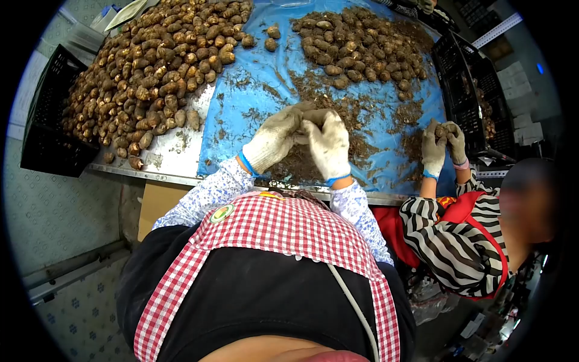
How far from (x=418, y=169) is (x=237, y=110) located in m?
0.657

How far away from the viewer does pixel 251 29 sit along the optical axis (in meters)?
0.523

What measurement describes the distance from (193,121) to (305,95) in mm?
350

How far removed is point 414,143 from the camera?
54.5cm

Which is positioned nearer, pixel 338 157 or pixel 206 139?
pixel 338 157

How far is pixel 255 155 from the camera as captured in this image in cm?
32.9

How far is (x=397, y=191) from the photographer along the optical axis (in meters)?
0.550

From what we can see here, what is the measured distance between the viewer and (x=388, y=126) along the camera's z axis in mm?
555

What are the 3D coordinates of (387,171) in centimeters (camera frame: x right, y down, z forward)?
(32.9, -2.6, 54.7)

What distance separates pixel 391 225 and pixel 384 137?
0.310 m

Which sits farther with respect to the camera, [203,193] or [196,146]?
[196,146]

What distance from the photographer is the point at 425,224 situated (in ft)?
1.263

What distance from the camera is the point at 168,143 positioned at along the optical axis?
0.505 metres

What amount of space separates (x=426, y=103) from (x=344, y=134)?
2.001 ft

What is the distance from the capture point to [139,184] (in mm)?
1196

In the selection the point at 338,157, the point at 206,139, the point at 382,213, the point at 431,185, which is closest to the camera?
the point at 338,157

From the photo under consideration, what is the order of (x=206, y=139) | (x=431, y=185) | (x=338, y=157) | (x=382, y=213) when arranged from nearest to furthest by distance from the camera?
(x=338, y=157) < (x=431, y=185) < (x=206, y=139) < (x=382, y=213)

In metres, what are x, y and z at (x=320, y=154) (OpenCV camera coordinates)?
(0.059, -0.043, 0.316)

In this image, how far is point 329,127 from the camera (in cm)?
31.0

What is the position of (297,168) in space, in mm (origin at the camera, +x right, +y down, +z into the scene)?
(31, -32, 525)

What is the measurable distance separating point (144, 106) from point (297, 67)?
526 millimetres

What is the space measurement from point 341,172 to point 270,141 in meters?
0.136

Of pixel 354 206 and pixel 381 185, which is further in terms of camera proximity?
pixel 381 185
